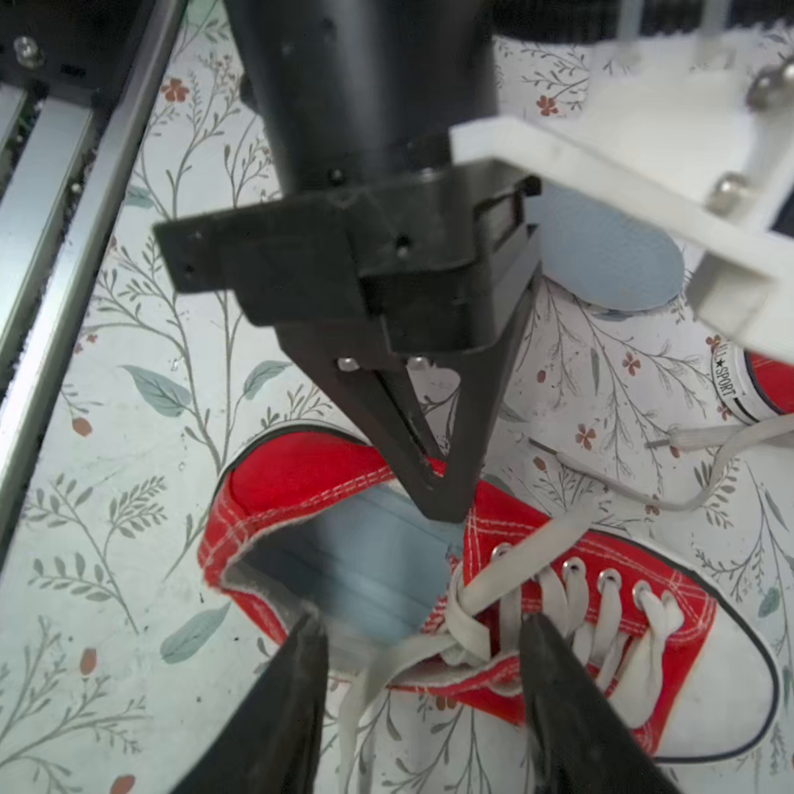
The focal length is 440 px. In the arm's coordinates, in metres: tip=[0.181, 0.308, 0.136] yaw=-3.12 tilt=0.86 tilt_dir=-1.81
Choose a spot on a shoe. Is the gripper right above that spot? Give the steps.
Shoe: pixel (458, 577)
Spot straight below the gripper: (349, 602)
Error right in the picture: about 0.026 m
Error up in the picture: about 0.011 m
Picture right, in the arm's axes = (cos(yaw), sin(yaw)) = (cos(-3.12), sin(-3.12)) = (-1.000, -0.022)
Picture up, in the arm's axes = (-sin(yaw), cos(yaw)) = (0.022, -1.000)
Move = error right * picture right + error up * picture up = 0.026 * (-1.000, -0.022) + 0.011 * (0.022, -1.000) = (-0.026, -0.012) m
Target = tip + move = (0.181, 0.308) + (-0.026, -0.012) = (0.155, 0.296) m
Length of the move = sqrt((-0.026)^2 + (-0.012)^2) = 0.029 m
Lined up (within 0.02 m)? 0.029 >= 0.02, so no
